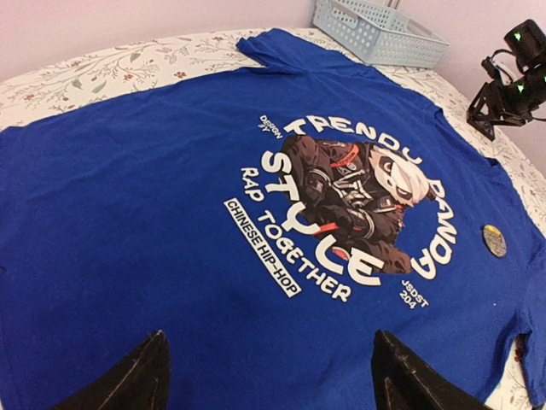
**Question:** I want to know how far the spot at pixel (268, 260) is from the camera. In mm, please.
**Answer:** 213 mm or so.

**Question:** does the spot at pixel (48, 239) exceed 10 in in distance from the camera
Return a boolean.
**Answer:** false

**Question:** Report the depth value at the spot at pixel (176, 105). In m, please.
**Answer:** It's 0.301 m away.

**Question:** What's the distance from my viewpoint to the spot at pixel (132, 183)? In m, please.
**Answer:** Maybe 0.229 m.

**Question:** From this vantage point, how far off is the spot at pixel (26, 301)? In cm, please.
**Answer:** Close to 14.8 cm.

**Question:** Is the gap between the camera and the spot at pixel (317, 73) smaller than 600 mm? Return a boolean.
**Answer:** true

